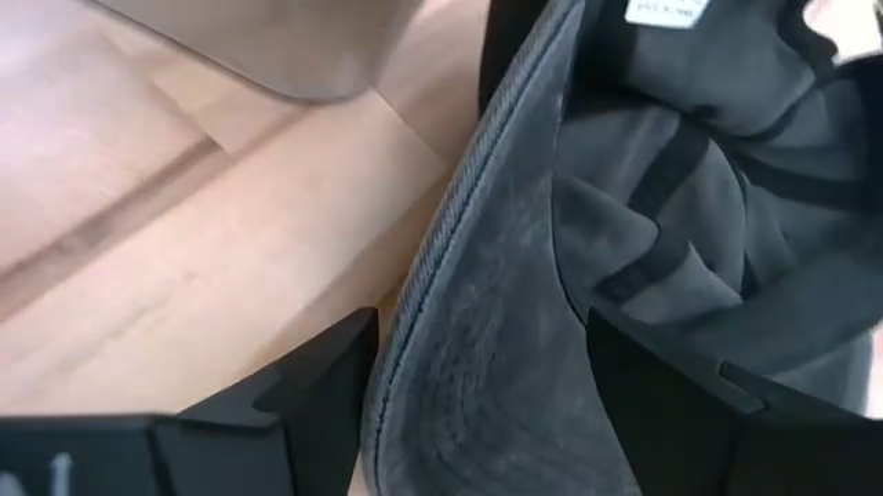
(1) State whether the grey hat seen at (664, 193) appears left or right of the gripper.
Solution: right
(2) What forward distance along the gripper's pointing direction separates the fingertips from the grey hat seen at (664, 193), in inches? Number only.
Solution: 2.9
